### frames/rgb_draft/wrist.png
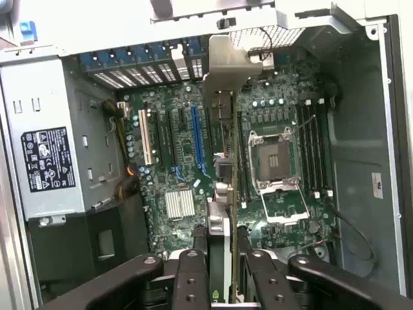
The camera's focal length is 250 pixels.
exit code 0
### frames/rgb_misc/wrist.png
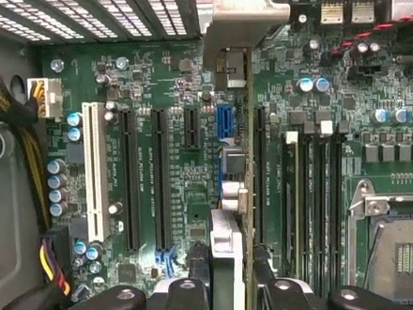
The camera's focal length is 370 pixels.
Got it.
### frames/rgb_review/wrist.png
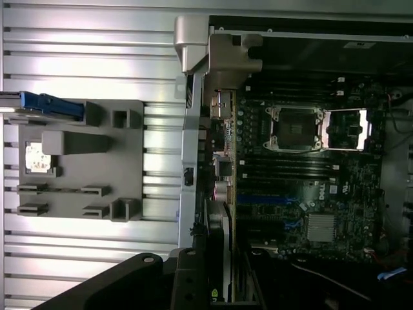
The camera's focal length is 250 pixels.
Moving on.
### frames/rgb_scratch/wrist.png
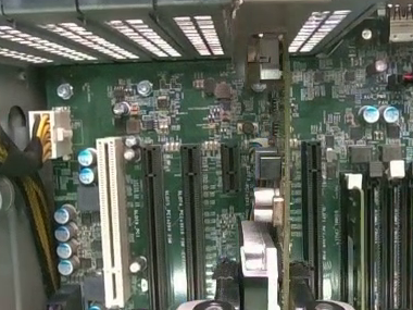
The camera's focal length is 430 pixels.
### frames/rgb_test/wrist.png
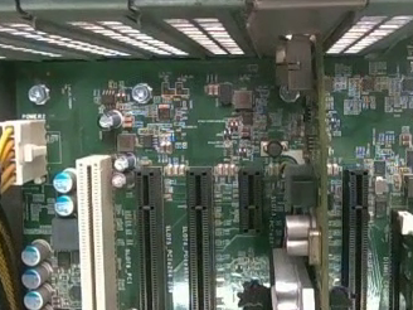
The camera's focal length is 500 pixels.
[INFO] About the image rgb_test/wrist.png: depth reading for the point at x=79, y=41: 5.4 inches
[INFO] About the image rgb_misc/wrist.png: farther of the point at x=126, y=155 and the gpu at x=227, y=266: the point at x=126, y=155
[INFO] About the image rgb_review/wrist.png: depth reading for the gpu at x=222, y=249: 5.2 inches
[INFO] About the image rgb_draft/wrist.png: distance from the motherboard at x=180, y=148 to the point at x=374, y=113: 10.5 inches
